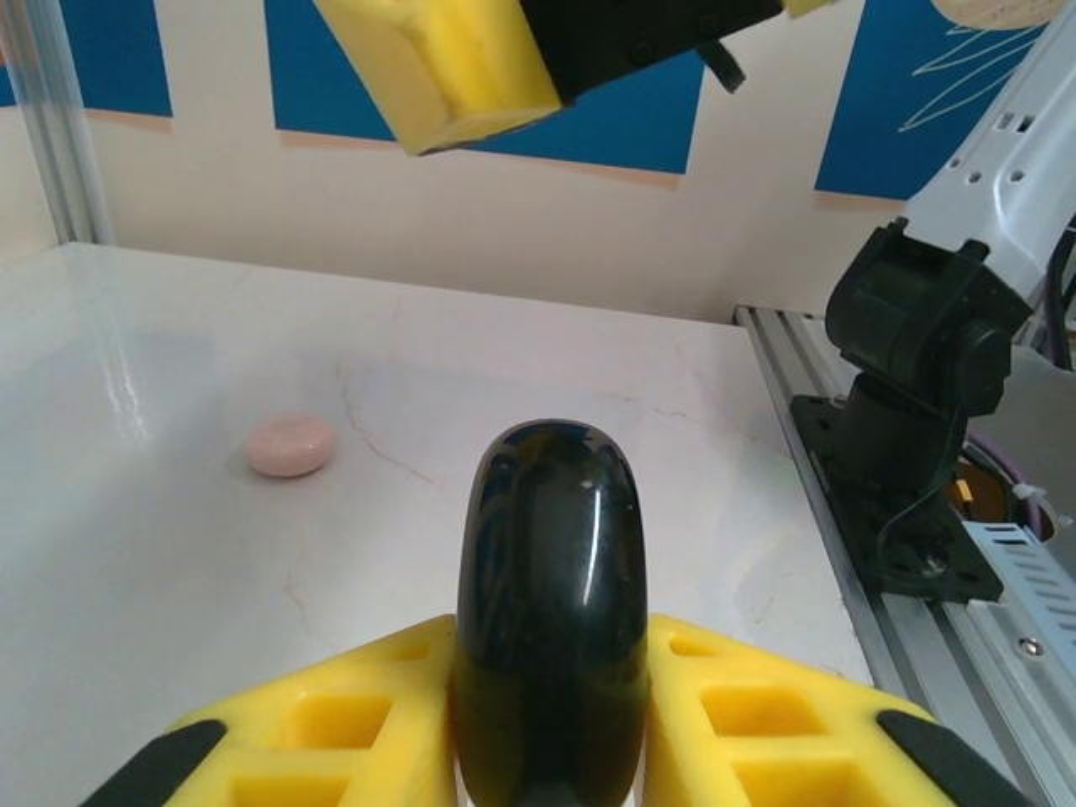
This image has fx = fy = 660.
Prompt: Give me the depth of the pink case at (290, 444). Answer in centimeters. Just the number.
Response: 37.3

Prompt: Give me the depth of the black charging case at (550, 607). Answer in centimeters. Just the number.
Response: 6.1

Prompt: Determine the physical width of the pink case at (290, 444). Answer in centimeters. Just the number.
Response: 4.9

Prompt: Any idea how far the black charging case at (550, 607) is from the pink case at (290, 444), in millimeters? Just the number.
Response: 343

